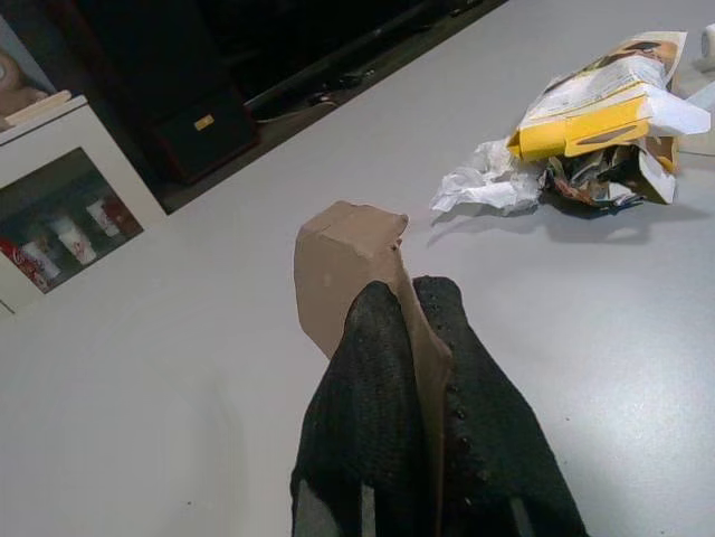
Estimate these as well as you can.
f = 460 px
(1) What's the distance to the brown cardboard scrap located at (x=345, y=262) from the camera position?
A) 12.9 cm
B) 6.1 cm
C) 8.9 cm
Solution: A
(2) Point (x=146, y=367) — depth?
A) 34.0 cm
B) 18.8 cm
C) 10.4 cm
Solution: A
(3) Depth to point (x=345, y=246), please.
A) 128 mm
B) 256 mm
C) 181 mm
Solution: A
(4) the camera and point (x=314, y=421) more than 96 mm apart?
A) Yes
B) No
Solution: B
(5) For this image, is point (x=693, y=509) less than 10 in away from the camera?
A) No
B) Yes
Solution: B
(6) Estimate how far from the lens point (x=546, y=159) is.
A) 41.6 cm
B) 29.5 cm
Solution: B
